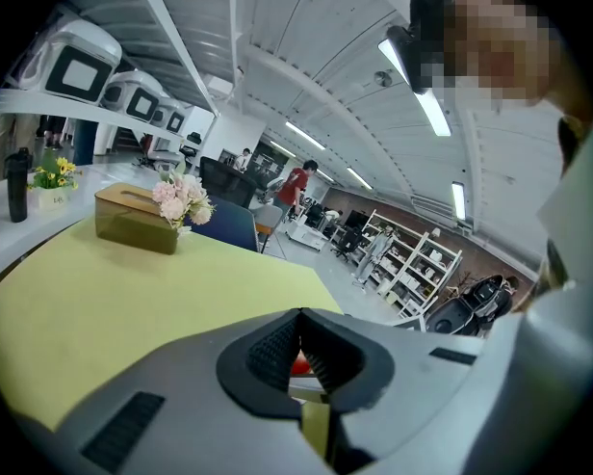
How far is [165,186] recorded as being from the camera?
20.1 centimetres

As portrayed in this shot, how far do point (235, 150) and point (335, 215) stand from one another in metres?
4.059

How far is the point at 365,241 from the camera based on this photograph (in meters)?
4.619

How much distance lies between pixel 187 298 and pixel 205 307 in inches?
1.59

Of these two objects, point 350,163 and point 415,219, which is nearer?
point 415,219

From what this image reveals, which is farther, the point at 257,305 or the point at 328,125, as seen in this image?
the point at 328,125

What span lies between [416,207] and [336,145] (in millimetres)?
2973

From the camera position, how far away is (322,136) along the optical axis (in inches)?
143.27

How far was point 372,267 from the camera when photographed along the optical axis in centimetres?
339.0

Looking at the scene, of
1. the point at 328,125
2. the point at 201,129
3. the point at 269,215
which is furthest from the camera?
the point at 201,129

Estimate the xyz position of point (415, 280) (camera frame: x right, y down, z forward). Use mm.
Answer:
(3072, 1126, 3076)

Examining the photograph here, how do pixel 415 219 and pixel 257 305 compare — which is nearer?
pixel 257 305

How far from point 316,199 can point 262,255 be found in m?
4.871

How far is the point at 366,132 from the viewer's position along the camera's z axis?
7.852ft

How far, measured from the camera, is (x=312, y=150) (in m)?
4.645

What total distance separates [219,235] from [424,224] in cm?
501.0

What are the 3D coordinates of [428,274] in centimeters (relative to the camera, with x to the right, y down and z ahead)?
(340.7, 94.9, 293.4)

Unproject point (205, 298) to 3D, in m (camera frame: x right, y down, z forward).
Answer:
(-0.184, 0.123, 0.254)

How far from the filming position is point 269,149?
466.9 cm

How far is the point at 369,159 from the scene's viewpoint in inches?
135.03

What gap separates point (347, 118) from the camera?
2.193 meters

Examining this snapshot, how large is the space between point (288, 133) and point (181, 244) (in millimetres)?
5373

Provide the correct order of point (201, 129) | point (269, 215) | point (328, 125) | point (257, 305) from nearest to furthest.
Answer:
point (257, 305), point (269, 215), point (328, 125), point (201, 129)
